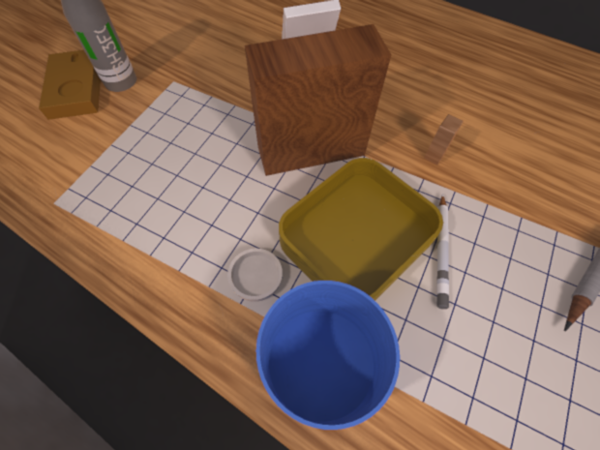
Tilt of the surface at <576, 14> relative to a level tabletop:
90°
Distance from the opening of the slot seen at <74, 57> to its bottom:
0.5 centimetres
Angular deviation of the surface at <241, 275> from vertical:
90°
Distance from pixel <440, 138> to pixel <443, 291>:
16.2 centimetres
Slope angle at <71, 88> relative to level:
0°
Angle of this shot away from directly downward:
29°
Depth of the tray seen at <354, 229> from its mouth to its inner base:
2.5 centimetres
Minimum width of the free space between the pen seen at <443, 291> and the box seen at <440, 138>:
4.3 centimetres
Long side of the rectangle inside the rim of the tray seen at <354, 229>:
12.7 centimetres
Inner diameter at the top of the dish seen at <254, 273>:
4.5 centimetres
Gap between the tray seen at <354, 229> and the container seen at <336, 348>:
0.5 centimetres
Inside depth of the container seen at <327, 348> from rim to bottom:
7.0 centimetres
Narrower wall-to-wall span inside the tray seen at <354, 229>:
10.9 centimetres
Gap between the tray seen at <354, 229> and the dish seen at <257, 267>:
1.1 centimetres
